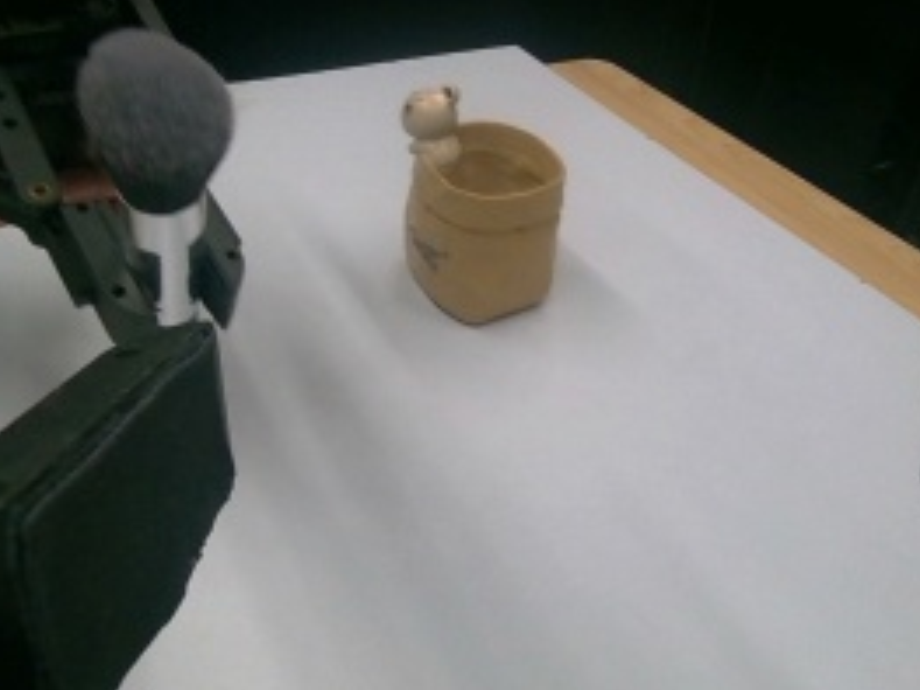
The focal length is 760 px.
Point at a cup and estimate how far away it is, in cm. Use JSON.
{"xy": [484, 225], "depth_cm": 34.9}
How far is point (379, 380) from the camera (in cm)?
35.2
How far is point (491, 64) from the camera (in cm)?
66.5
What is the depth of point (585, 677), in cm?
25.1
